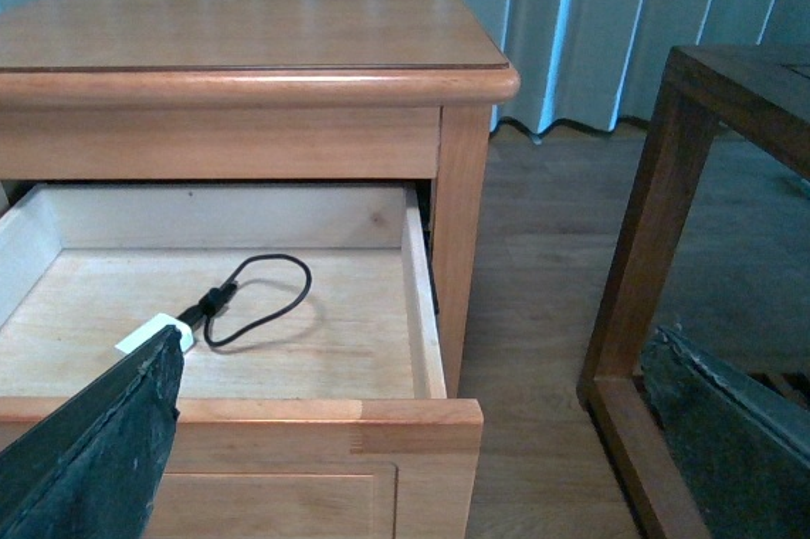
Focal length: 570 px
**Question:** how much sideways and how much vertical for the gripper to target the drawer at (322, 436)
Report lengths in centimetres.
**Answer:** left: 2.4, down: 14.7

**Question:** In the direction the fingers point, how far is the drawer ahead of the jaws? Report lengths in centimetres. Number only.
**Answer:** 9.5

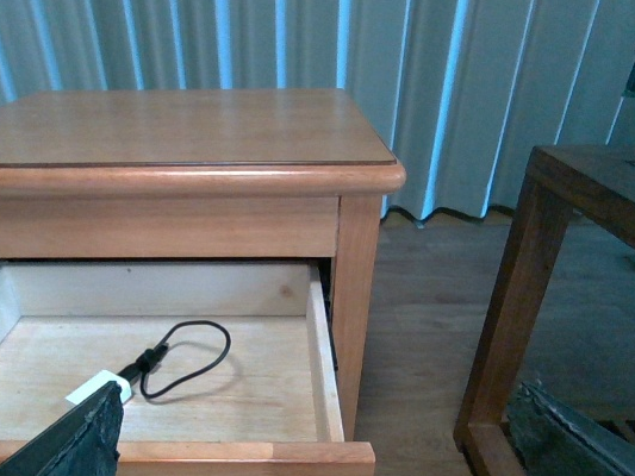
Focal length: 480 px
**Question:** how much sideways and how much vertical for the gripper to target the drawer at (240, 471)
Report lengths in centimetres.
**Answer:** left: 2.4, down: 14.5

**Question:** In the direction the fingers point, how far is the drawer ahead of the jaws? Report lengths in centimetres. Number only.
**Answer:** 9.5

